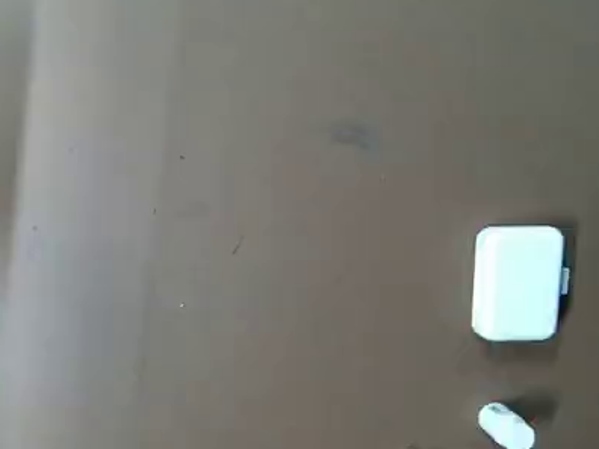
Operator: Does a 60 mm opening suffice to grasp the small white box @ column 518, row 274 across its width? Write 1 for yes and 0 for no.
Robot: 0
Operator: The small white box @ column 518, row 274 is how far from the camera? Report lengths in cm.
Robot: 54.0 cm
